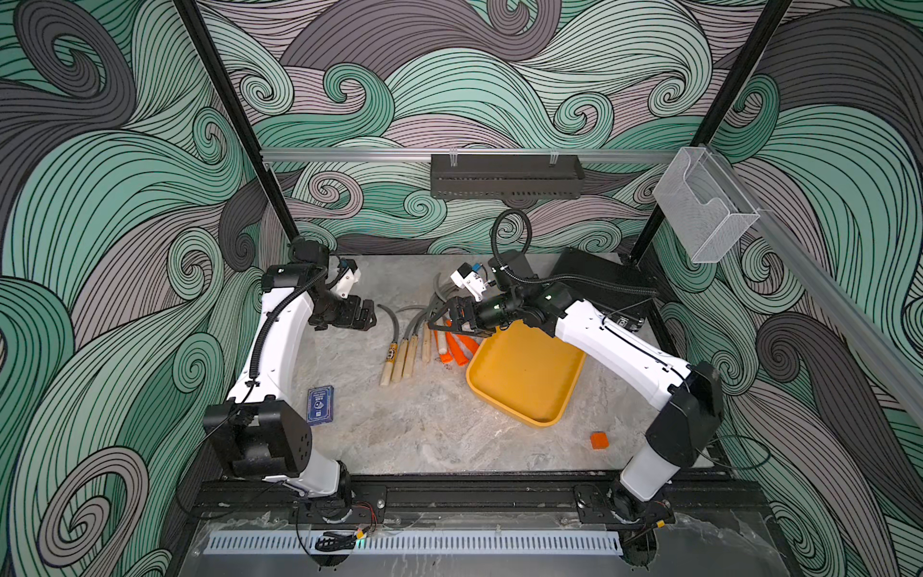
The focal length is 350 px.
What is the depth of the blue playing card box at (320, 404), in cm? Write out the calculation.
Actual size ≈ 9.4 cm
Endpoints: (320, 385), (320, 424)
Apparent size = 424 − 385 = 39 px
Distance = focal length × actual size / apparent size = 350 × 9.4 / 39 = 84.4 cm
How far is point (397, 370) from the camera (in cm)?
93.9
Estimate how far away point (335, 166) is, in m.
1.019
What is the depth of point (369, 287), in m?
1.147
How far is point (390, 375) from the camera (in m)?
0.930
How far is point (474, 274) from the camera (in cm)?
70.7
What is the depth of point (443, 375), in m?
0.947
